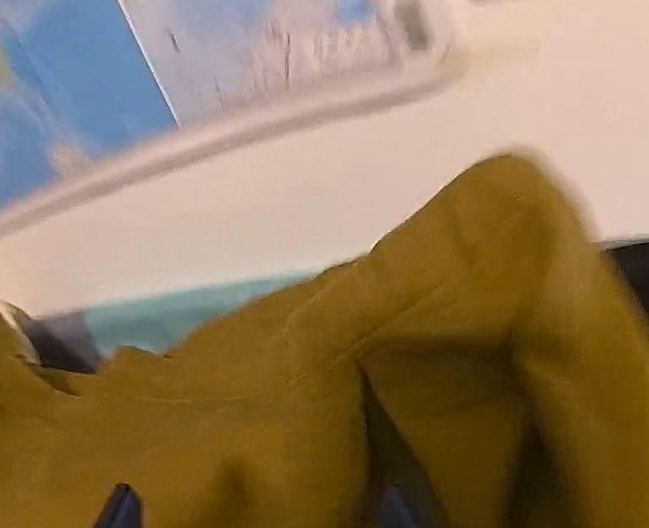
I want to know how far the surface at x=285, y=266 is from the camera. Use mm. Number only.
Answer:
336
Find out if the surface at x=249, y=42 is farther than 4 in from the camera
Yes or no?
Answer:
Yes.
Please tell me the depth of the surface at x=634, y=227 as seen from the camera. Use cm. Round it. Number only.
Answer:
26
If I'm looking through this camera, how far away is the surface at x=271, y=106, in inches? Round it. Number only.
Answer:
11
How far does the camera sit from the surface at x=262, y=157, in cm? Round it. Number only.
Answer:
30
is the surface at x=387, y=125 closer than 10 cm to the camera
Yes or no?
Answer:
No.
